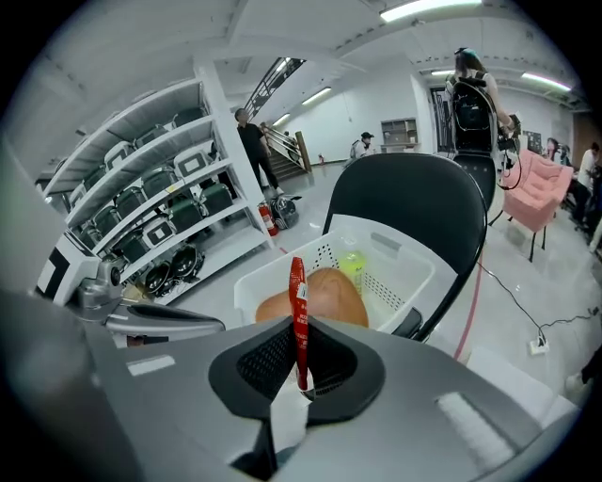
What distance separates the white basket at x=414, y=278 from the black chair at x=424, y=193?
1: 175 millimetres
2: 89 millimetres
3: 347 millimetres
1
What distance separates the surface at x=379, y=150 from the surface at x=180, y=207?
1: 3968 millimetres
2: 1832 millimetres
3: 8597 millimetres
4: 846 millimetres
1
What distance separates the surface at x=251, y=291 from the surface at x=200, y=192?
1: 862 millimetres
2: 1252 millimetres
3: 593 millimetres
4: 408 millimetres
2
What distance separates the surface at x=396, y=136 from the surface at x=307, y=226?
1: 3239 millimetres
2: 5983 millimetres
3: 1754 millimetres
1
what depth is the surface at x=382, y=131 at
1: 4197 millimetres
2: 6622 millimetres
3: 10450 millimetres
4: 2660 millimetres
4
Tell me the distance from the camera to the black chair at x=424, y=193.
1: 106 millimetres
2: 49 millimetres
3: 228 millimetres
3
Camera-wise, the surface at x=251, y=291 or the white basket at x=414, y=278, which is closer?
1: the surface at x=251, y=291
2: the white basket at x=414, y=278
2
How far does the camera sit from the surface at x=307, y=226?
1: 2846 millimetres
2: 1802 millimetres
2
